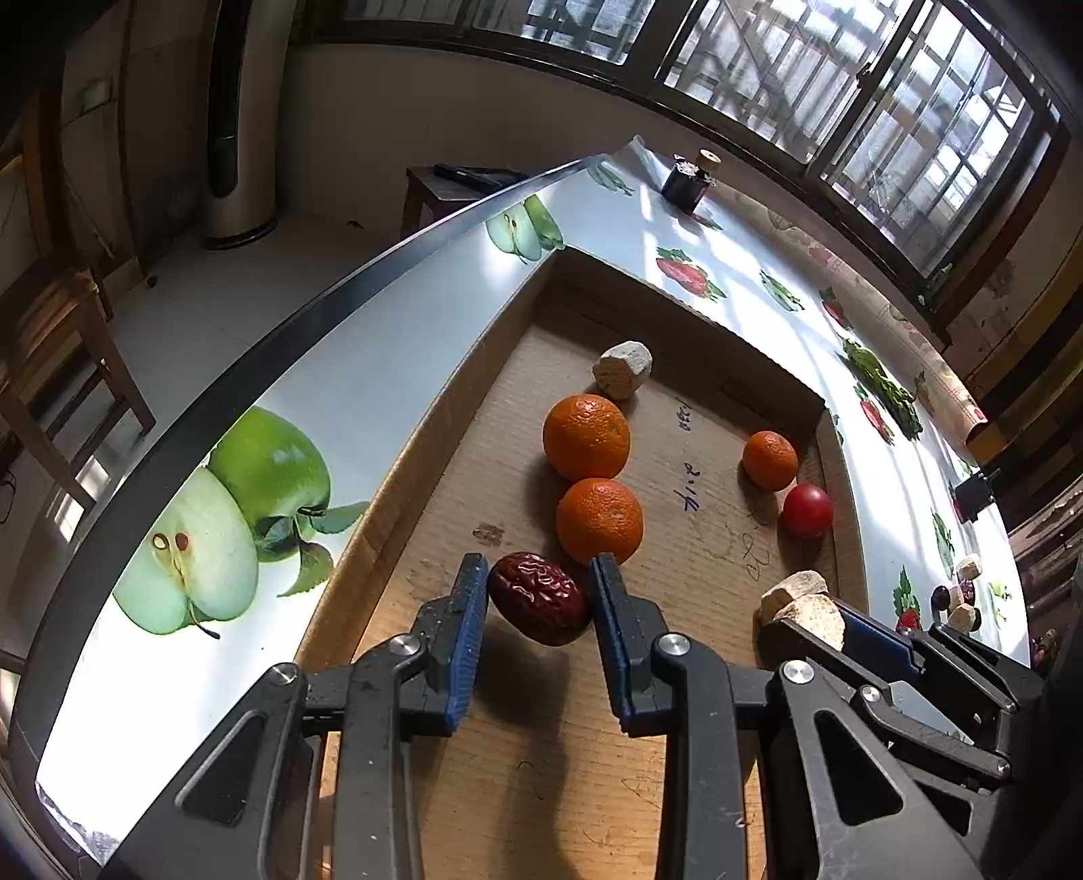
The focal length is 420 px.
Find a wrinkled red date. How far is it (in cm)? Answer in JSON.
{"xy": [535, 597], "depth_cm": 11.1}
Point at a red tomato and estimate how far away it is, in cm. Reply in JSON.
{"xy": [806, 512], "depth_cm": 18.6}
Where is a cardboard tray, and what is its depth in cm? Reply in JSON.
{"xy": [539, 786], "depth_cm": 10.3}
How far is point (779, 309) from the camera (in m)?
0.396
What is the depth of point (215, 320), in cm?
101.3
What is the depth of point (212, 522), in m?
0.102
